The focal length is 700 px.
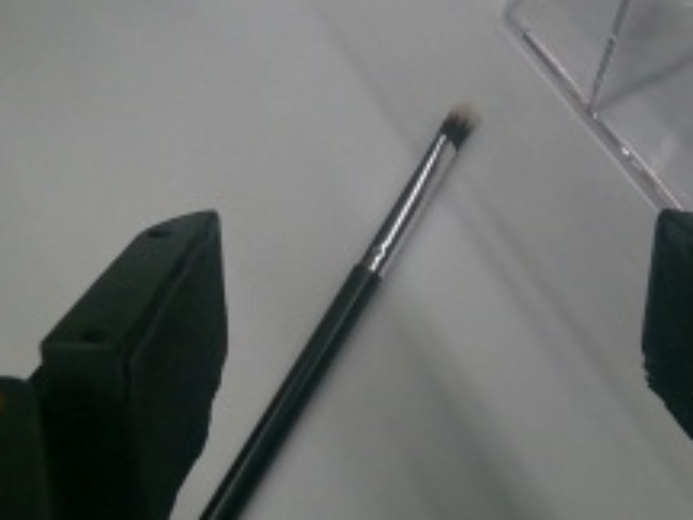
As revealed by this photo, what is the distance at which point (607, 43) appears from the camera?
6.24 inches

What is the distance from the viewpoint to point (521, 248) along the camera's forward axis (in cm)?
17.5

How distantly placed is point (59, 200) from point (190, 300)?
12.9 cm

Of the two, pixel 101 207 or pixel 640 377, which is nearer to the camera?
pixel 640 377

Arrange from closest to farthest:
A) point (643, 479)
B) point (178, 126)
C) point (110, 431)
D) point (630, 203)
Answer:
point (110, 431) < point (643, 479) < point (630, 203) < point (178, 126)

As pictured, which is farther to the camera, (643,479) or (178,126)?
(178,126)

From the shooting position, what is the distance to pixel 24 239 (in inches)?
7.62

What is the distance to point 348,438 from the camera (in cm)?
16.4

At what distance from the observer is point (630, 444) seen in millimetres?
156

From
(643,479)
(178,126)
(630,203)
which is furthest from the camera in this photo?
(178,126)

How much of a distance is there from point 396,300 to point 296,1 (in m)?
0.10

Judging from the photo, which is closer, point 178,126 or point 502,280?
point 502,280

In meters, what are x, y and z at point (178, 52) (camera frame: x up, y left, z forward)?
(0.063, 0.051, 0.210)

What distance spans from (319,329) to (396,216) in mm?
35

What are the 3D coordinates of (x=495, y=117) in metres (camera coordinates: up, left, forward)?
(0.040, -0.041, 0.189)

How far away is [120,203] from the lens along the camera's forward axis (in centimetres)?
19.4

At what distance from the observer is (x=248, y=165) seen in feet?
0.63

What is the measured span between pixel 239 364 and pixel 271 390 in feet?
0.04

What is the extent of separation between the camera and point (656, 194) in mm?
174

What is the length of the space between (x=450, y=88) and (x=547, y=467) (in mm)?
103

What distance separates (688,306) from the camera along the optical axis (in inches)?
3.51

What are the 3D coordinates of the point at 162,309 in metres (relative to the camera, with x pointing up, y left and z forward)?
(-0.005, 0.020, 0.076)

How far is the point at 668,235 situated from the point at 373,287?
0.09m
